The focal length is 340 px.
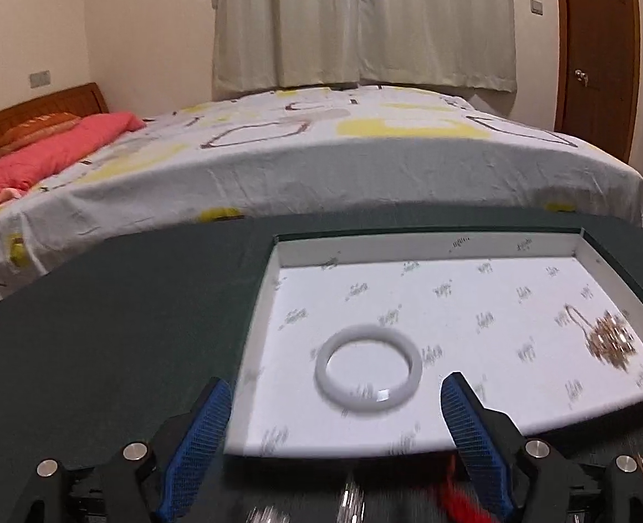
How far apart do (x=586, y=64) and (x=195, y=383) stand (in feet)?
8.180

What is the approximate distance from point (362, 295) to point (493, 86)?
73.80 inches

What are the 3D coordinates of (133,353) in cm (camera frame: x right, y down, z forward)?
(-16.2, 7.4, 25.0)

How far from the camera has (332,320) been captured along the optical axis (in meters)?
0.256

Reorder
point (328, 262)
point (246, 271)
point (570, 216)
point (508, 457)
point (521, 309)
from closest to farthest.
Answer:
1. point (508, 457)
2. point (521, 309)
3. point (328, 262)
4. point (246, 271)
5. point (570, 216)

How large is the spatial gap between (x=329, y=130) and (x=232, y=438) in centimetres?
52.4

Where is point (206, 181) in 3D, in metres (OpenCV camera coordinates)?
(-0.182, -0.129, 0.510)

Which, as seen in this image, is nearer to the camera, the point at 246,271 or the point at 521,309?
the point at 521,309

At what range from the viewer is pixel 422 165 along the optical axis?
0.476 meters

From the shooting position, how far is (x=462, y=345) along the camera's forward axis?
220mm

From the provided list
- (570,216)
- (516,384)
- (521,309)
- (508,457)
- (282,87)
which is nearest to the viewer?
(508,457)

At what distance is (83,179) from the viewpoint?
582 mm

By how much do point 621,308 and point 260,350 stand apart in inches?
12.60

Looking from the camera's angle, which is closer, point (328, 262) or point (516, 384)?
point (516, 384)

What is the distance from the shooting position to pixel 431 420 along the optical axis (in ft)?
0.573

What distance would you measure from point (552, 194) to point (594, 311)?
0.321 metres

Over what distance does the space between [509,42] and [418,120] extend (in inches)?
59.54

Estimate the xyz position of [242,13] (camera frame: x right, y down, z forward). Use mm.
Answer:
(-426, -1320, 1407)

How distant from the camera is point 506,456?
6.4cm

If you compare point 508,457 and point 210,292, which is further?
point 210,292

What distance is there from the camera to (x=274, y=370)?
0.219 metres

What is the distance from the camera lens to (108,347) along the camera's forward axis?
10.17 inches

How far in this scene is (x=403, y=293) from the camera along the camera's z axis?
27.7 cm
